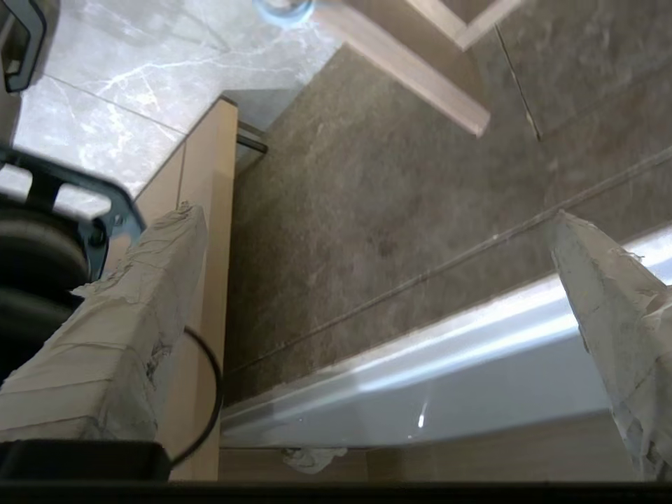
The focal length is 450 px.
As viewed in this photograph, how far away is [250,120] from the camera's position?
38.71 inches

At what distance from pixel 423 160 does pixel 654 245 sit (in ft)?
0.978

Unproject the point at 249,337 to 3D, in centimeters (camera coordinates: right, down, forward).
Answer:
(-15.8, 15.6, 82.7)

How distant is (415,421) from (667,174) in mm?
739

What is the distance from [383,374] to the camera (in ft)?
1.977

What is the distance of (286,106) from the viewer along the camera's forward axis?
3.137 ft

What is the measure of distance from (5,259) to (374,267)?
435 mm

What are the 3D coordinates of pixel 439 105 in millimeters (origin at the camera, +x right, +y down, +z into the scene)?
(91, -128, 391)

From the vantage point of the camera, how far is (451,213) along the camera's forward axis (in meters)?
0.531

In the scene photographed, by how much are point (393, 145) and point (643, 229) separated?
35.8 cm

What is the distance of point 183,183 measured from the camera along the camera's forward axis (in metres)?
0.953

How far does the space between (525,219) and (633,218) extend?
10.0 cm

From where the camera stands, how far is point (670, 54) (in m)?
0.385

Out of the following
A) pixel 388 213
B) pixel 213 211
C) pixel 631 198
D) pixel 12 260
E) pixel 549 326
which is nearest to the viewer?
pixel 12 260

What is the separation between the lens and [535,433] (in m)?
1.160

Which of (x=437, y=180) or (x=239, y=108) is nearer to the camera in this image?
(x=437, y=180)

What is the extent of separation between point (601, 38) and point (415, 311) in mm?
346

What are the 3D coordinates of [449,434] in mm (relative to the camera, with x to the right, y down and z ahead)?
(313, 501, 1225)

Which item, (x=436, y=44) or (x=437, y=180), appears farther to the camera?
(x=437, y=180)

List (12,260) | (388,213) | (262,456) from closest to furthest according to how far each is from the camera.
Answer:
(12,260) → (388,213) → (262,456)

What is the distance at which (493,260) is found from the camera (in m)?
0.472

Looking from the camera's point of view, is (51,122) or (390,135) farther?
(51,122)

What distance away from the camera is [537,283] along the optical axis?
1.404ft
